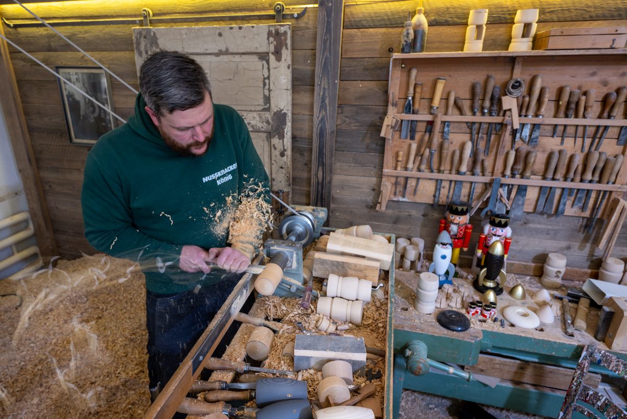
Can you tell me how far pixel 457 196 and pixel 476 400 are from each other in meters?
1.44

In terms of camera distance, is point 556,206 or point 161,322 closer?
point 161,322

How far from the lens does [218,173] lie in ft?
5.94

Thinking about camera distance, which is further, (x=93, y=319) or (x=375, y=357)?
(x=93, y=319)

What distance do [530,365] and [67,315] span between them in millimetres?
3659

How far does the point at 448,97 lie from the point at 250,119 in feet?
5.20

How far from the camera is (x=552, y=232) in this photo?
8.57 feet

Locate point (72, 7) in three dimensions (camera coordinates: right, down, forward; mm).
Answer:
(-2152, -1806, 2941)

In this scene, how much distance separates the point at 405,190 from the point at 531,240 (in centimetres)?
109

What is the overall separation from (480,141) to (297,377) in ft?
7.00

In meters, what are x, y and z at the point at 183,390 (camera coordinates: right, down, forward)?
(-0.42, 0.58, 1.05)

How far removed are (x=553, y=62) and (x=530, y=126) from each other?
16.6 inches

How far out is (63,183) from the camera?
11.8 ft

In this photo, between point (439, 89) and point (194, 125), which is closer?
point (194, 125)

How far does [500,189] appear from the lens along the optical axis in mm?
2475

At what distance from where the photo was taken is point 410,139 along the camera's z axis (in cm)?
259

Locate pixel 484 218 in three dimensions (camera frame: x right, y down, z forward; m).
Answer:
(1.41, 0.08, 2.71)

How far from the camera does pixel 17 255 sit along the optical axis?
3566 millimetres

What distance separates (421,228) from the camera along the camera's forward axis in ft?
9.37

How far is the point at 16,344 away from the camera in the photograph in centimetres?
260

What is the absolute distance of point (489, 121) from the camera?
7.70 ft

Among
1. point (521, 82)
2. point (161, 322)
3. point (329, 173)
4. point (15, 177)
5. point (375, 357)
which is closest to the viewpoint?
point (375, 357)

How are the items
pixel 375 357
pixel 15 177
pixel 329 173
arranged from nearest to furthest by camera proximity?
1. pixel 375 357
2. pixel 329 173
3. pixel 15 177
